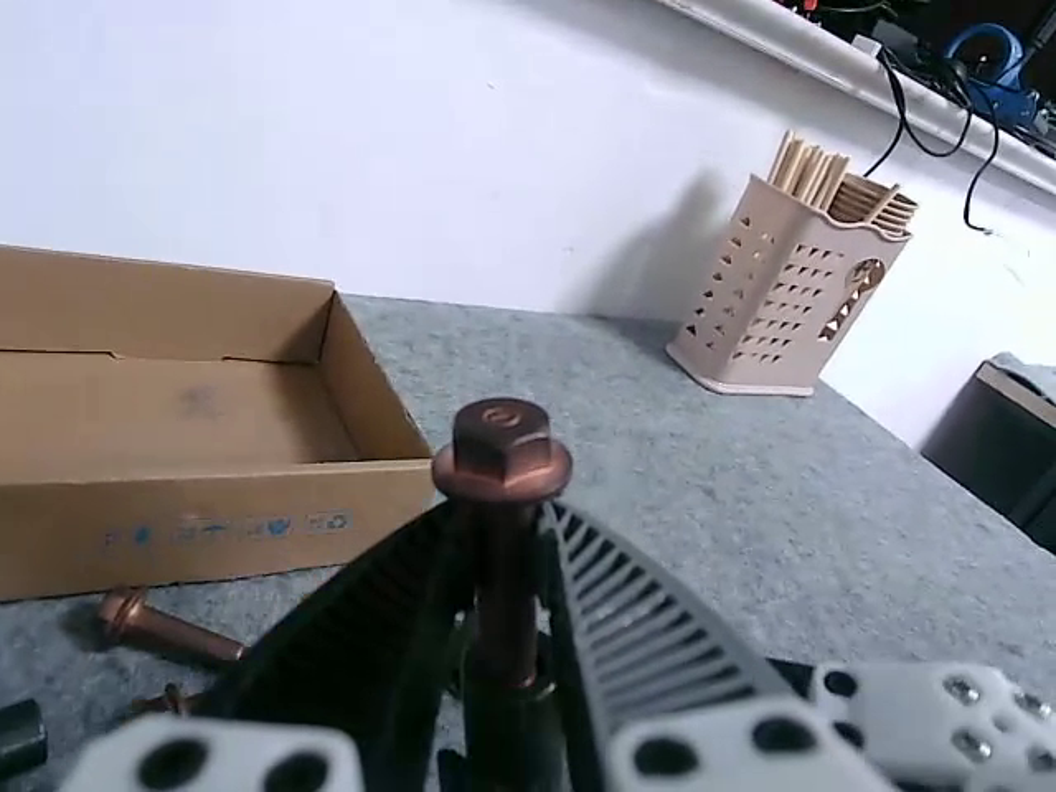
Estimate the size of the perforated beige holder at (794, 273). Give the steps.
True span ~ 15.4 cm
Edges: (734, 393), (827, 215)
Apparent span = sqrt((827 - 734)**2 + (393 - 215)**2) = 201 px
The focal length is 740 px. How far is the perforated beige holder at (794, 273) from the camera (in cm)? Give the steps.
Depth = focal length * true span / apparent span = 740 * 15.4 / 201 = 56.7 cm
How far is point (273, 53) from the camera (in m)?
0.402
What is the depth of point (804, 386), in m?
0.654
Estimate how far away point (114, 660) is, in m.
0.231
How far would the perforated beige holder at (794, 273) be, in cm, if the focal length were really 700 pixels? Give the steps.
Depth = focal length * true span / apparent span = 700 * 15.4 / 201 = 53.6 cm
